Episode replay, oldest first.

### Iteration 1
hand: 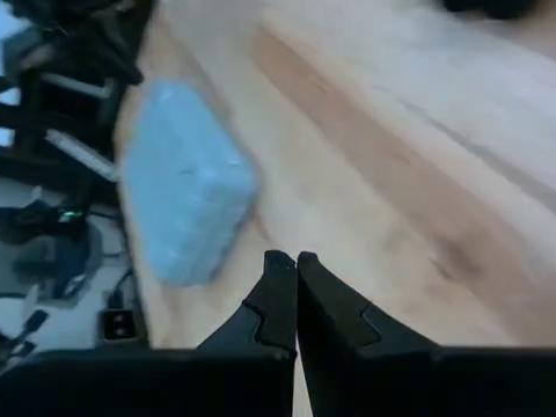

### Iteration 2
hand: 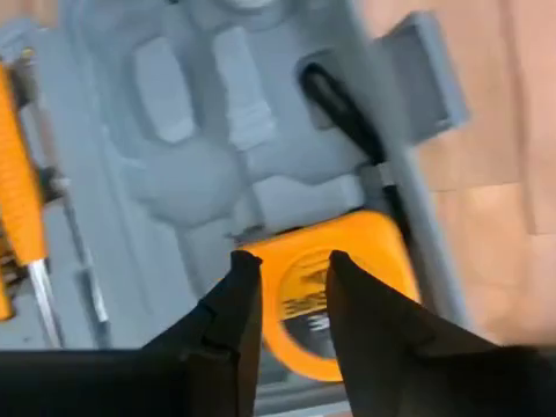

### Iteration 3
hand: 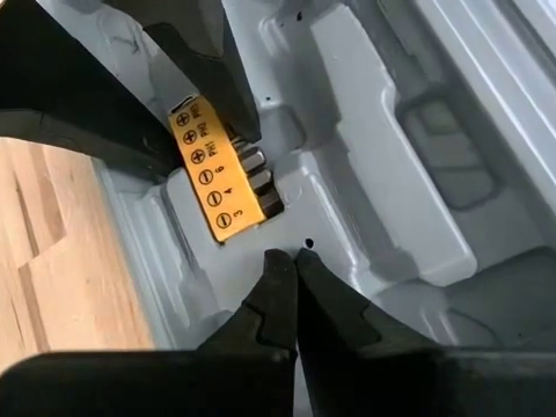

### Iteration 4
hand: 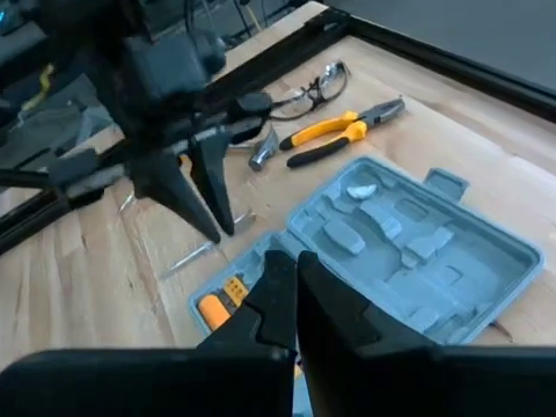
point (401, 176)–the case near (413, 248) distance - 89 millimeters
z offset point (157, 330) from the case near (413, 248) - 55 millimeters
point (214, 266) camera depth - 423 millimeters
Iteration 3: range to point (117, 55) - 129 millimeters
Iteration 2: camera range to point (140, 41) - 171 millimeters
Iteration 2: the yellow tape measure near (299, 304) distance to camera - 134 millimeters
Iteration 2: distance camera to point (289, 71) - 159 millimeters
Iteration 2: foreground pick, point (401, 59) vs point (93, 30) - point (401, 59)
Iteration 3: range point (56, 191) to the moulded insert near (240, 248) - 83 millimeters
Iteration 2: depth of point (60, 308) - 173 millimeters
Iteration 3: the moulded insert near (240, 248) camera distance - 109 millimeters
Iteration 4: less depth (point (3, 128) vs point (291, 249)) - point (291, 249)
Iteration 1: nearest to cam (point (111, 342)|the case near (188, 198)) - the case near (188, 198)
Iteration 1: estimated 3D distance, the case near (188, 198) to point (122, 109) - 505 millimeters
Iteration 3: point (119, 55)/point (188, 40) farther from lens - point (119, 55)
